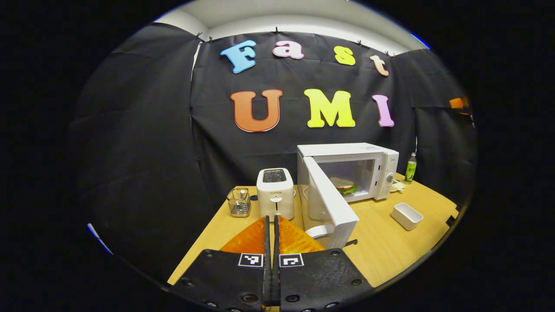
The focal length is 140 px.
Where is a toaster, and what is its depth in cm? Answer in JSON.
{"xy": [275, 193], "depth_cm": 40.3}
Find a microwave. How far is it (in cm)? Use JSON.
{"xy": [364, 167], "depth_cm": 52.6}
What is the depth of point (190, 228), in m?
0.63
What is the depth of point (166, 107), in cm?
51.9
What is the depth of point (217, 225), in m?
0.40
